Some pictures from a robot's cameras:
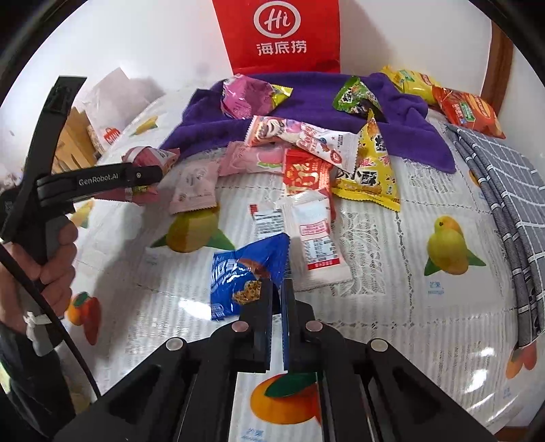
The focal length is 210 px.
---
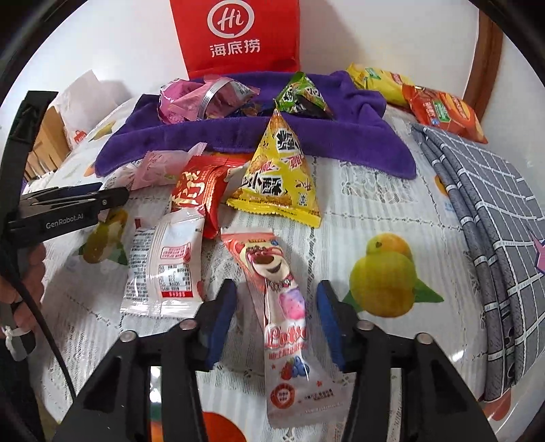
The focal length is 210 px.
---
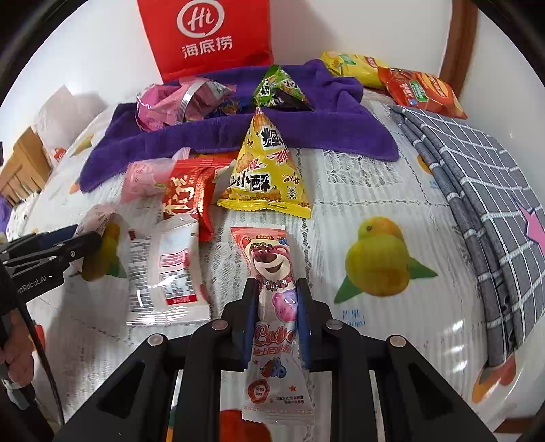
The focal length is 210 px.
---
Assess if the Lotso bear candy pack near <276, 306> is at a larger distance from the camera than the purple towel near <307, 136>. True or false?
False.
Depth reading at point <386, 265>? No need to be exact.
13 cm.
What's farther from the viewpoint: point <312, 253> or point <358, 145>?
Point <358, 145>.
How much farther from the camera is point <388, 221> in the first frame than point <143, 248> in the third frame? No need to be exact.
3 cm.
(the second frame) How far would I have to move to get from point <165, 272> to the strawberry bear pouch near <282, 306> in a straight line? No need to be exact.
8 cm.
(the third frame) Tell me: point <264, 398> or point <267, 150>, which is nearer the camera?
Point <264, 398>.
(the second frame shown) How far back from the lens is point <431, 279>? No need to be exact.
12 cm.
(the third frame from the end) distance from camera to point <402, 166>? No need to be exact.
20 cm.
